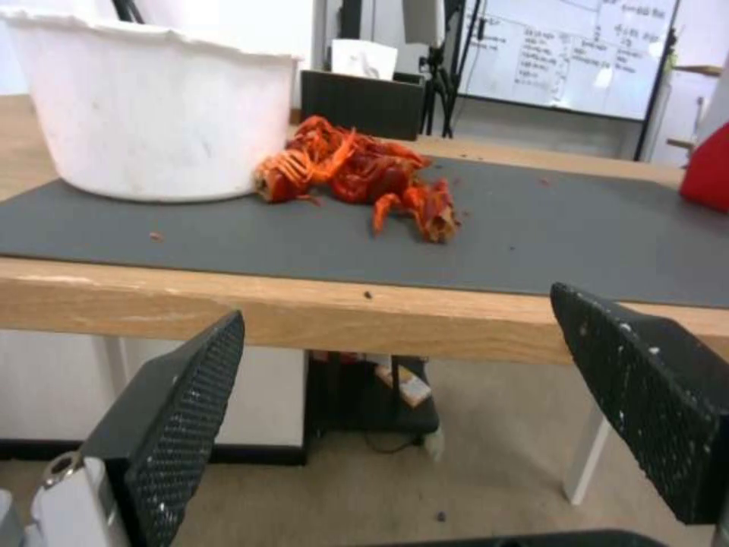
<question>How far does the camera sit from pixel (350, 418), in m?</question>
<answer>Around 1.158 m</answer>
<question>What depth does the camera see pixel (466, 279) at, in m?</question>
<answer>Around 0.229 m</answer>
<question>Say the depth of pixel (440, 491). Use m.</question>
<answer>Around 1.087 m</answer>
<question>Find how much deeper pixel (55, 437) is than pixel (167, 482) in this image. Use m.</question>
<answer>Around 0.937 m</answer>
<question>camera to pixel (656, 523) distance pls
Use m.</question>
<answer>Around 1.098 m</answer>
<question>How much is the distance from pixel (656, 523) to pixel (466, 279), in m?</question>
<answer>Around 1.313 m</answer>
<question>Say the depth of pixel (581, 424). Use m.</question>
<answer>Around 1.373 m</answer>
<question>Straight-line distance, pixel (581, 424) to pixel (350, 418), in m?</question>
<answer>Around 0.885 m</answer>
